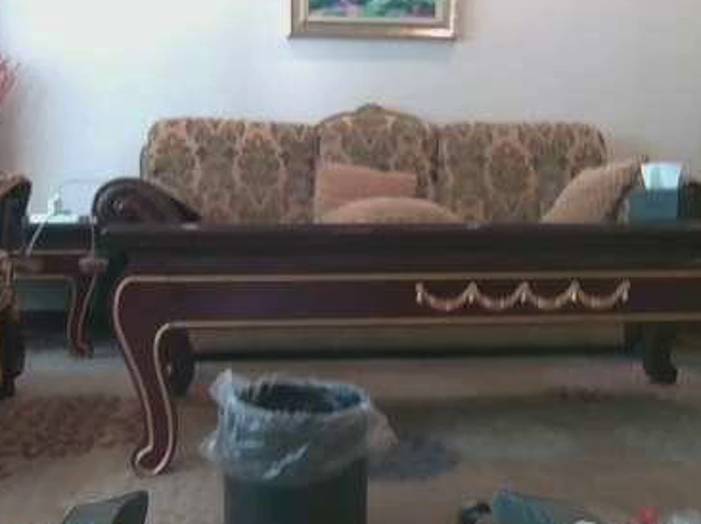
i need the depth for the bin at (295, 473)
Answer in m. Leave out the unit.
0.99
Compare pixel (479, 511) with the table at (489, 247): which one is closer to the camera?
pixel (479, 511)
What depth does the camera see pixel (301, 161) at? Answer in m. Leave out the unit.
3.34
Compute the depth difference, pixel (276, 14) minus pixel (454, 368). Answer in m. Leave out the unit.
0.94
Need depth of pixel (267, 148) from the camera. Answer in m. Leave out the unit.
3.32
I'm checking: pixel (621, 27) further than 3 m from the camera?
yes
Distance of pixel (223, 52) from the lens? Answer in m. Leave out the unit.
3.57
